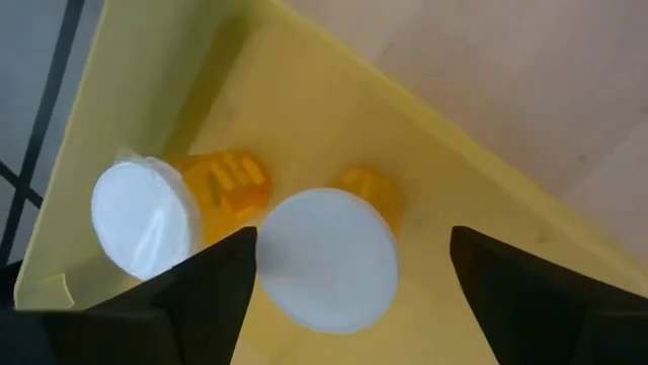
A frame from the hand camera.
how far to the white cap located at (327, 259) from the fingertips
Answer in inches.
0.7 inches
